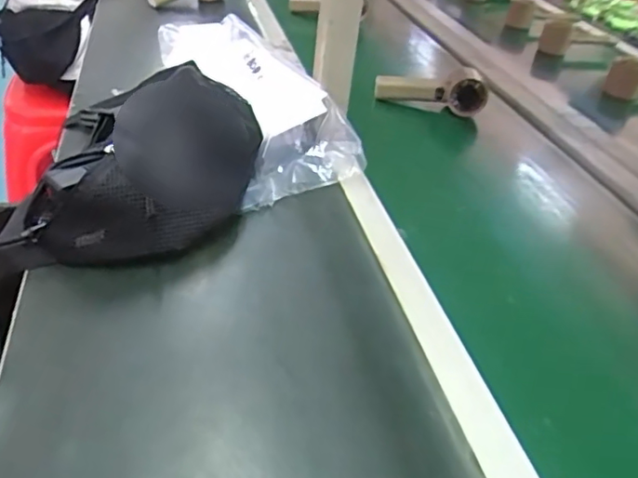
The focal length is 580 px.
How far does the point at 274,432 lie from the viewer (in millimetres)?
388

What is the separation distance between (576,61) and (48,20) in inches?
43.06

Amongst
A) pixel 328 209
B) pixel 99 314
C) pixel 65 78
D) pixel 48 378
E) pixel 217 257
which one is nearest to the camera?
pixel 48 378

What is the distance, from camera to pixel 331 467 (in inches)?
14.56

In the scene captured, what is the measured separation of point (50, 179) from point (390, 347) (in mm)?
312

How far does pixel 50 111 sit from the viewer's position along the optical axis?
1313 millimetres

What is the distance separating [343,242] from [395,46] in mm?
704

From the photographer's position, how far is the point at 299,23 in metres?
1.180

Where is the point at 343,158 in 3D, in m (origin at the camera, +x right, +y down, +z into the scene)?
(0.028, -0.090, 0.647)

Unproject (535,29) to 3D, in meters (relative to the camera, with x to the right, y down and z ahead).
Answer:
(0.478, -0.463, 1.274)

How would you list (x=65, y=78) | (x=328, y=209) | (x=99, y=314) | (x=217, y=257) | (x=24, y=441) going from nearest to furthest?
(x=24, y=441)
(x=99, y=314)
(x=217, y=257)
(x=328, y=209)
(x=65, y=78)

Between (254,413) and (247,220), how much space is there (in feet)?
0.743

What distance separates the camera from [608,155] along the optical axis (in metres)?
0.777

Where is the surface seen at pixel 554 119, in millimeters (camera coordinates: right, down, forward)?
(370, -188, 906)

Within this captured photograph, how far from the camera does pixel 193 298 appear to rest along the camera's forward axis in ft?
1.608

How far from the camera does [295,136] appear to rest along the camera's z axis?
66.7cm

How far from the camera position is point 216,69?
0.777 meters

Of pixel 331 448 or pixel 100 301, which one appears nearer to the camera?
pixel 331 448

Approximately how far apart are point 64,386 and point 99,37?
1117mm

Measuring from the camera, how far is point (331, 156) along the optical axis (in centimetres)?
65.2

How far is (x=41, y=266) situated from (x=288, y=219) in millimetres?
231

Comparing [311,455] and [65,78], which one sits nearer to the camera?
[311,455]
